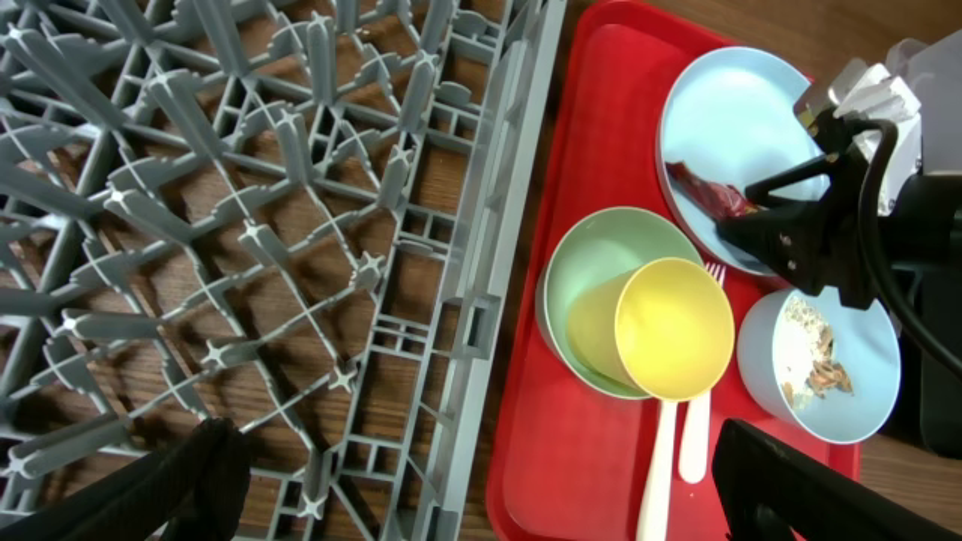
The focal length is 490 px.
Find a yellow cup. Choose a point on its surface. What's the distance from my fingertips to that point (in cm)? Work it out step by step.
Where the fingertips would meet: at (477, 444), depth ≈ 9.5 cm
Yellow cup: at (650, 322), depth ≈ 32.2 cm
Forward = object depth − fingertip depth = 32.2 − 9.5 = 22.7 cm
Right of the fingertips ≈ 11.2 cm
Down from the fingertips ≈ 0.0 cm
Distance = √(forward² + right² + down²) = √(22.7² + 11.2² + 0.0²) = 25.3 cm
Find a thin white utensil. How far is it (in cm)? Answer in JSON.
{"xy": [693, 456], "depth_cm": 34.6}
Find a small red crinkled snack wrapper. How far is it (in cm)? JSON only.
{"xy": [719, 197], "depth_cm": 37.1}
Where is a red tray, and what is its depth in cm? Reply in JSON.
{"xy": [576, 435], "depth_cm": 33.3}
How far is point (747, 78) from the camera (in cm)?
40.2
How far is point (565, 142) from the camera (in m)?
0.356
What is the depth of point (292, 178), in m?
0.277
